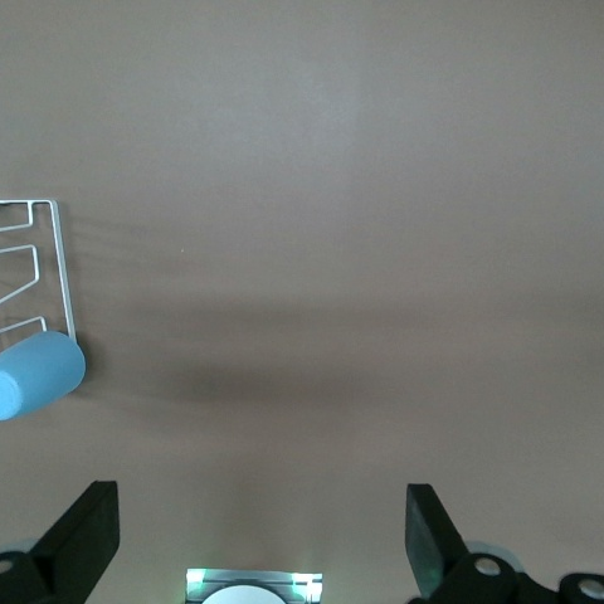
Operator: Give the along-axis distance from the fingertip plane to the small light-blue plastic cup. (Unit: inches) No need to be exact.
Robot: 13 in
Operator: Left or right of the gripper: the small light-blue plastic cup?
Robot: left
